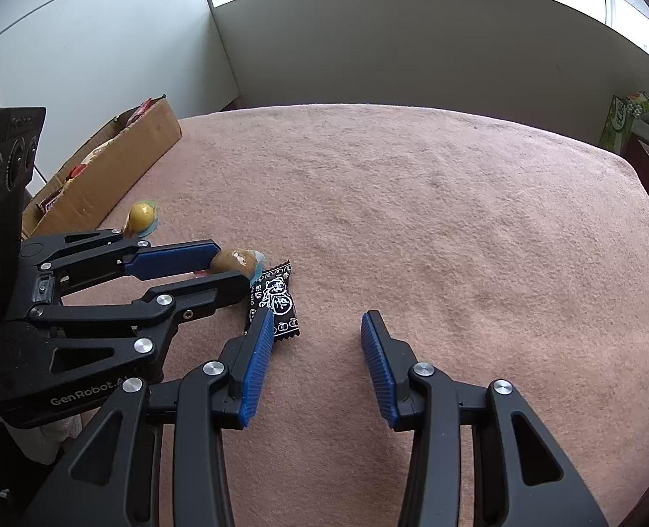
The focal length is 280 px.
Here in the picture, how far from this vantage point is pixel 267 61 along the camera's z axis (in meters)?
0.598

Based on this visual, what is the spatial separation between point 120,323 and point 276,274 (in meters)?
0.084

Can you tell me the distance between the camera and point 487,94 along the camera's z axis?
48.5 cm

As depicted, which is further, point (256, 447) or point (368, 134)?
point (368, 134)

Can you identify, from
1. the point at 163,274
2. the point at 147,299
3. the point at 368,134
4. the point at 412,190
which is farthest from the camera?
the point at 368,134

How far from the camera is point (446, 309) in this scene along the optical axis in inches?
4.97

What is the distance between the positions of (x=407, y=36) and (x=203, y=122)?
1.636 feet

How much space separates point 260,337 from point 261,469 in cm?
6.4

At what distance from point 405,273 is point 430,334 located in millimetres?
36

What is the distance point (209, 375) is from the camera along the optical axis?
0.071 m

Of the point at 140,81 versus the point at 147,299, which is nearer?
the point at 147,299

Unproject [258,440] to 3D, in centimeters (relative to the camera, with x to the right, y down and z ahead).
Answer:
(-2.8, 7.9, 10.2)

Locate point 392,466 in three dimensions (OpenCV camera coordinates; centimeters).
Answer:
(2.8, 8.3, 8.8)

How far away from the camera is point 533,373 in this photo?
0.095 meters

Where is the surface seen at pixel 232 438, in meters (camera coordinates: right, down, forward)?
(-0.041, 0.081, 0.103)

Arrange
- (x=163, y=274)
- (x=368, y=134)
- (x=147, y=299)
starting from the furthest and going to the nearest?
(x=368, y=134) → (x=163, y=274) → (x=147, y=299)

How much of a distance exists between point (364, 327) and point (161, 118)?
32.3 centimetres

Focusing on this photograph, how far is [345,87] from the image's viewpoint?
24.16 inches

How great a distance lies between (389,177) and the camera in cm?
18.6

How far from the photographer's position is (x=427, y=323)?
0.405 feet

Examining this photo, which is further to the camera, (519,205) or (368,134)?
(368,134)

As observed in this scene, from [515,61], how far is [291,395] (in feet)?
2.414

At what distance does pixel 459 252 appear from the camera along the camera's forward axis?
0.466 ft
